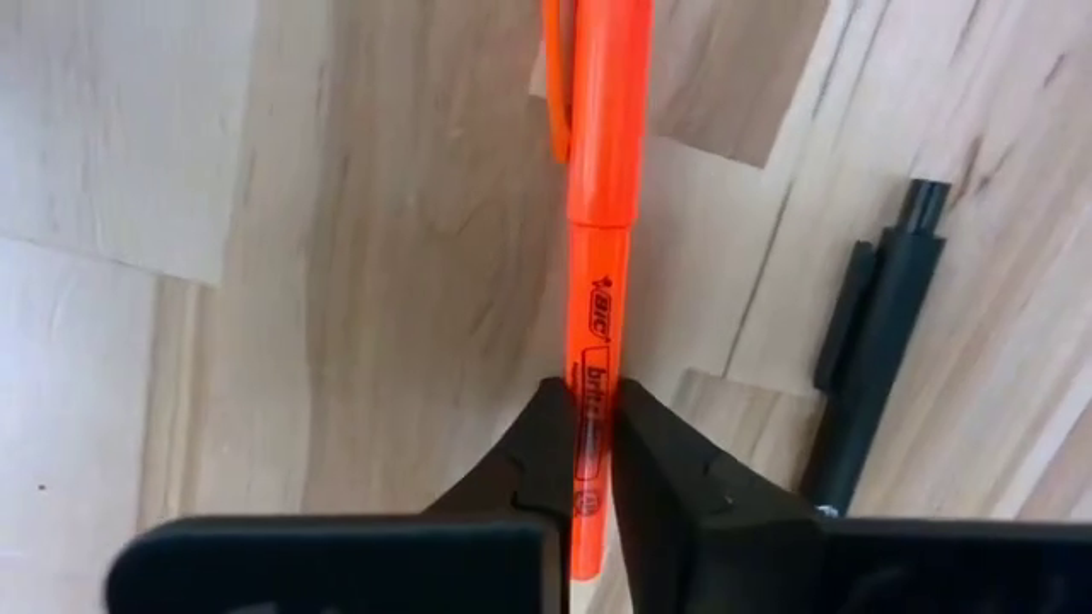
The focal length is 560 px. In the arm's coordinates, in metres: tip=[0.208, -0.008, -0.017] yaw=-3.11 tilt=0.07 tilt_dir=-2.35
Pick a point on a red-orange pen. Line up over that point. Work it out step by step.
Red-orange pen: at (604, 135)
Where the gripper would land: (598, 399)
Gap right in the picture: about -0.002 m
Gap up in the picture: about 0.051 m
Picture right, in the arm's axes = (cos(yaw), sin(yaw)) = (cos(-3.11), sin(-3.11)) = (-1.000, -0.032)
Picture up, in the arm's axes = (-sin(yaw), cos(yaw)) = (0.032, -1.000)
Move = gap right * picture right + gap up * picture up = -0.002 * (-1.000, -0.032) + 0.051 * (0.032, -1.000) = (0.004, -0.051) m
Goal = tip + move = (0.208, -0.008) + (0.004, -0.051) = (0.212, -0.059) m
Distance to move = sqrt(0.004^2 + (-0.051)^2) = 0.051 m
Lined up before moving (within 0.02 m)? 0.051 >= 0.02, so no
